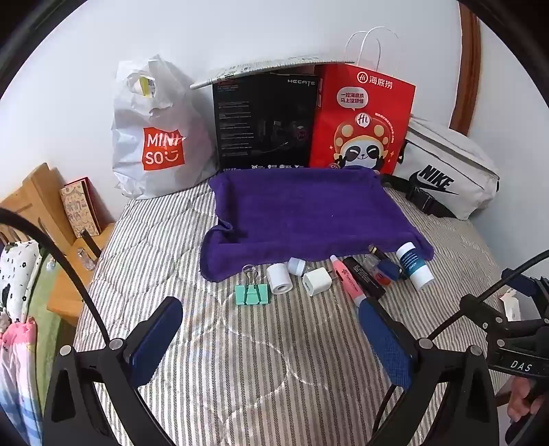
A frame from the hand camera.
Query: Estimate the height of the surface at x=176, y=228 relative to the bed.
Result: 0 centimetres
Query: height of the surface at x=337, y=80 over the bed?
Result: 24 centimetres
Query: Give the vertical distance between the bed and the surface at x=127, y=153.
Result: 12 centimetres
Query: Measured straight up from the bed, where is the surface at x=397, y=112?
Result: 19 centimetres
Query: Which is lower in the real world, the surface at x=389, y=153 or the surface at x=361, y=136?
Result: the surface at x=389, y=153
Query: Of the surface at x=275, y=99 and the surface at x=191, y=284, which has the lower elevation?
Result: the surface at x=191, y=284
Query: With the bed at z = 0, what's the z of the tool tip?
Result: 13 centimetres
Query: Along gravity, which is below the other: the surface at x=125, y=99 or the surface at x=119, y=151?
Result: the surface at x=119, y=151
